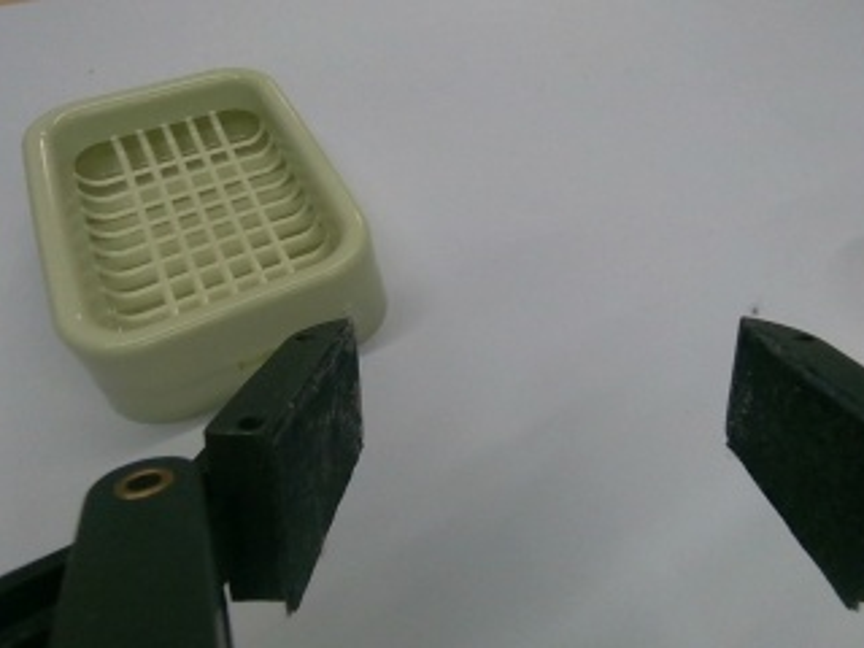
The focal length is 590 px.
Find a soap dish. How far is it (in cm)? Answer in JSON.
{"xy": [203, 228], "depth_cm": 18.9}
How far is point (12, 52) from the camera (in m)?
0.282
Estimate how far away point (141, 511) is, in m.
0.062
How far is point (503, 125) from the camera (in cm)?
25.9
